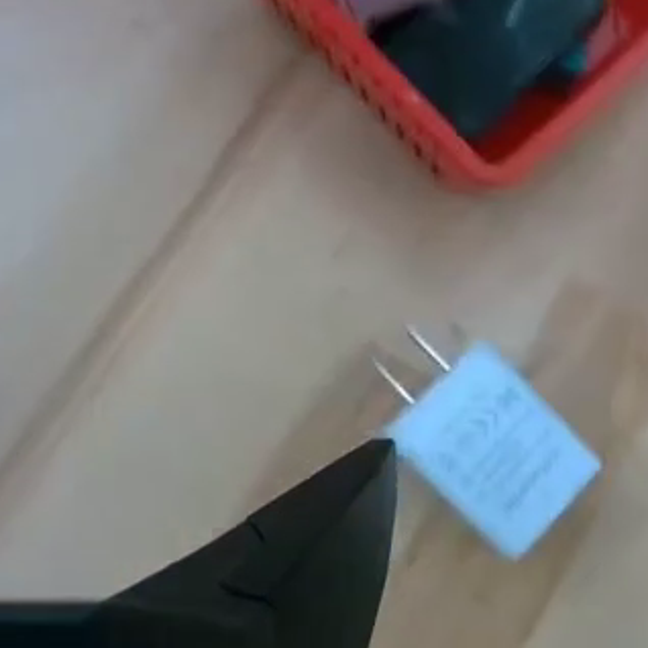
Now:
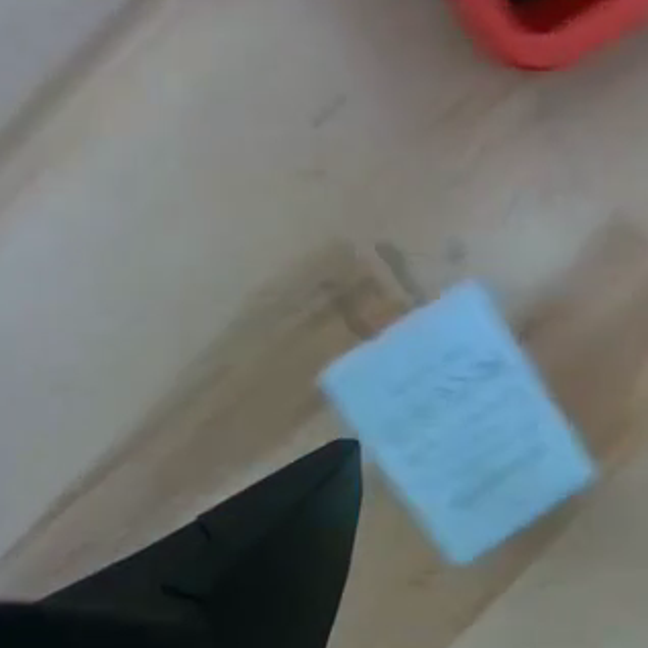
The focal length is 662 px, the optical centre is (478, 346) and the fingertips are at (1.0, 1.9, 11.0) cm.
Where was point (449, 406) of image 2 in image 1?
[484, 433]
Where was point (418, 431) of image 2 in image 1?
[465, 456]
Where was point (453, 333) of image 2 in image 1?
[475, 379]
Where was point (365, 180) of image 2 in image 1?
[380, 291]
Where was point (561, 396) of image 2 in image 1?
[562, 413]
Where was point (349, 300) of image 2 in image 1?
[386, 382]
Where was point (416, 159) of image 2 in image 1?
[414, 270]
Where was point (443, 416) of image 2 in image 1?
[481, 442]
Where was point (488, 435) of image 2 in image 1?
[516, 449]
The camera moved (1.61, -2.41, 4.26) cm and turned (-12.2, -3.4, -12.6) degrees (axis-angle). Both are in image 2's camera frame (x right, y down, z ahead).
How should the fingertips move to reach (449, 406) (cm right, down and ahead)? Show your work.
Same point in image 1: (484, 433)
Lens distortion: small
Corrected for the turn = (484, 433) rotated by (12.2, 3.4, 12.6) degrees = (519, 296)
Shift in y = 296 - 406 = -110 px
Pixels from centre = 296 - 346 = -50 px
Depth = (focal length * move down - pixels from centre * move ahead) / shift = (662 * (-2.41) - (-50) * 4.26) / (-110) = (-1595.42 - (-213)) / (-110) = -1382.42 / (-110) = 12.6 cm
Right of the camera = (x - centre x) * depth / focal length = (449 - 478) * 12.6 / 662 = -0.6 cm
Down from the camera = (y - centre y) * depth / focal length = (406 - 346) * 12.6 / 662 = 1.1 cm
Offset = (right, down, depth) - fingertips = (-0.6, 1.1, 12.6) - (1.0, 1.9, 11.0) = (-1.6, -0.8, 1.6) cm
Is that point where the fingertips would close? no
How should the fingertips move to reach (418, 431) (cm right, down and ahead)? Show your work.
Same point in image 1: (465, 456)
Lens distortion: small
Corrected for the turn = (465, 456) rotated by (12.2, 3.4, 12.6) degrees = (496, 314)
Shift in y = 314 - 431 = -117 px
Pixels from centre = 314 - 346 = -32 px
Depth = (focal length * move down - pixels from centre * move ahead) / shift = (662 * (-2.41) - (-32) * 4.26) / (-117) = (-1595.42 - (-136.32)) / (-117) = -1459.1 / (-117) = 12.5 cm
Right of the camera = (x - centre x) * depth / focal length = (418 - 478) * 12.5 / 662 = -1.1 cm
Down from the camera = (y - centre y) * depth / focal length = (431 - 346) * 12.5 / 662 = 1.6 cm
Offset = (right, down, depth) - fingertips = (-1.1, 1.6, 12.5) - (1.0, 1.9, 11.0) = (-2.1, -0.3, 1.5) cm
Is that point where the fingertips would close? no
